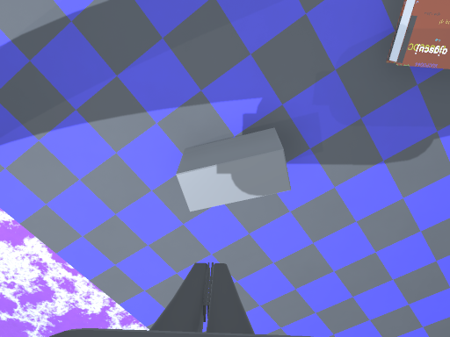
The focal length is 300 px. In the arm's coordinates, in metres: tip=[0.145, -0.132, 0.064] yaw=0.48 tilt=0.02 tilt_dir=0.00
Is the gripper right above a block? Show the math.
Block: at (233, 170)
Spot straight below the gripper: (217, 179)
Gap right in the picture ≈ 0.013 m
Gap up in the picture ≈ 0.008 m
Picture right, in the arm's axes = (cos(yaw), sin(yaw)) = (cos(0.48), sin(0.48)) = (0.887, 0.462)
Picture up, in the arm's axes = (-sin(yaw), cos(yaw)) = (-0.462, 0.887)
Move = gap right × picture right + gap up × picture up = 0.013 × (0.887, 0.462) + 0.008 × (-0.462, 0.887) = (0.008, 0.013) m
New position = tip + move = (0.145, -0.132) + (0.008, 0.013) = (0.153, -0.119) m
Distance to move = √(0.008² + 0.013²) = 0.015 m
Lined up (within 0.02 m)? 0.015 < 0.02, so yes
